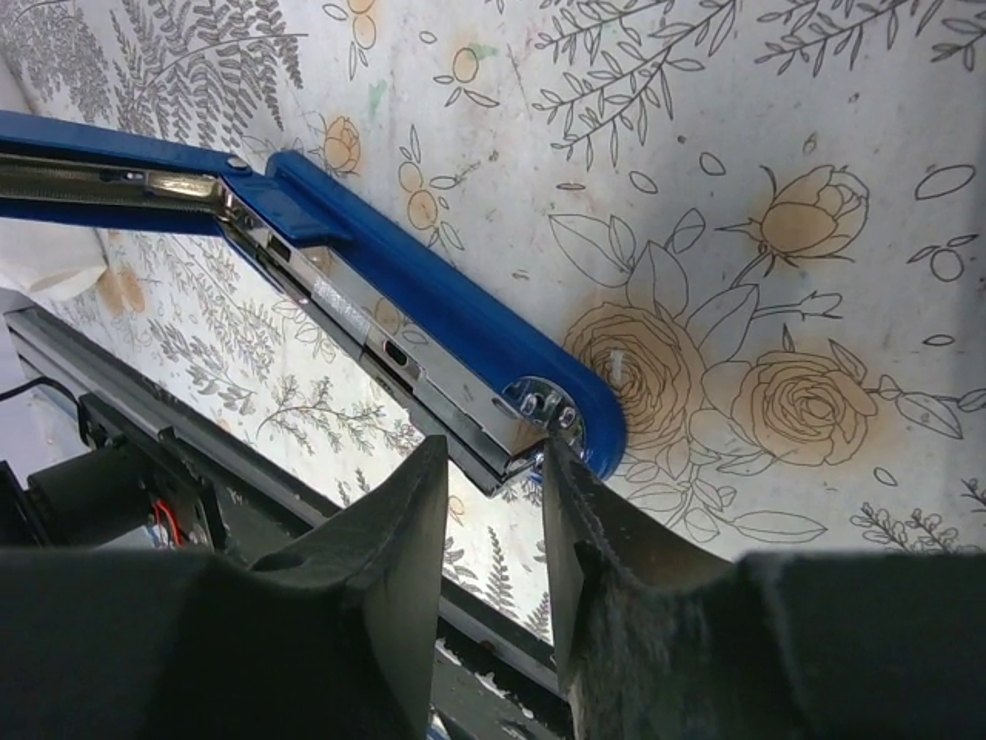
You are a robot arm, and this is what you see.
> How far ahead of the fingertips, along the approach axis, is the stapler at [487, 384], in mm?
15 millimetres
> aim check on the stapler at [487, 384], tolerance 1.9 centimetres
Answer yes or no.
Yes
